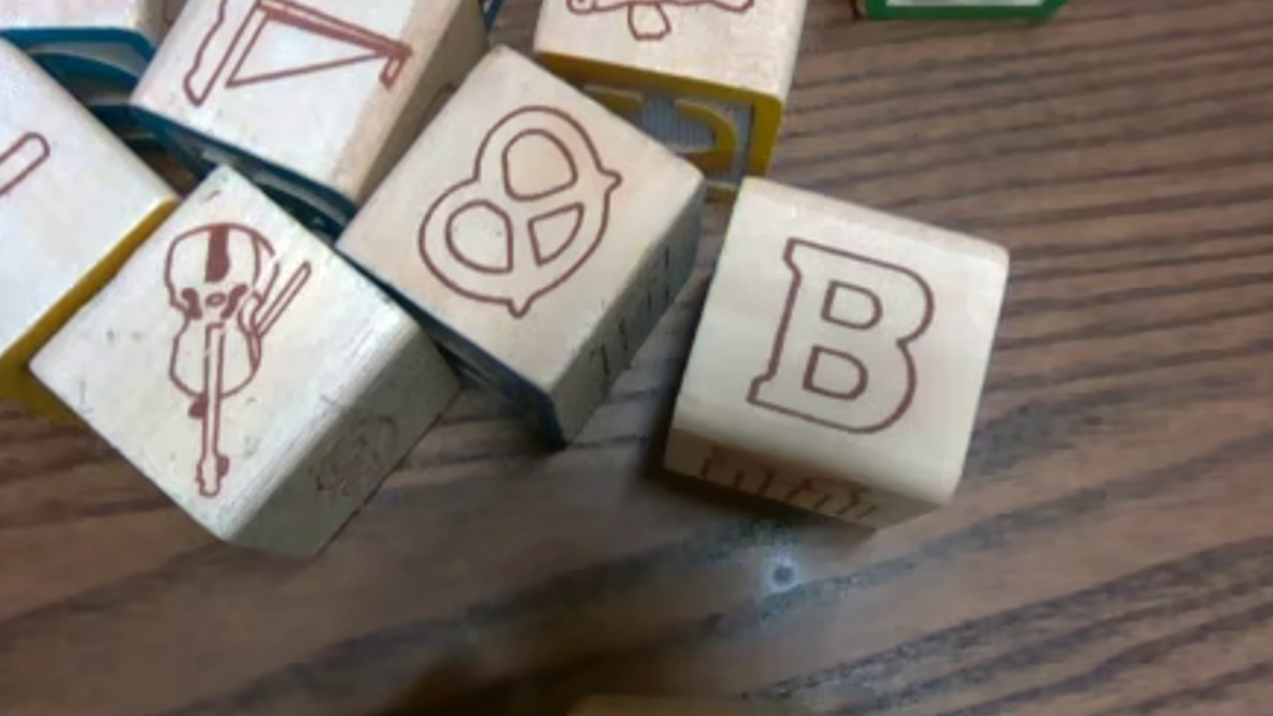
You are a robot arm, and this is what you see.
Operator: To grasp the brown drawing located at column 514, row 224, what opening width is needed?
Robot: 0.016 m
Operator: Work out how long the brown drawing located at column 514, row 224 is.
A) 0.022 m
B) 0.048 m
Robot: A
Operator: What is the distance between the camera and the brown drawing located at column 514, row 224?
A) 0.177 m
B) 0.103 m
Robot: B
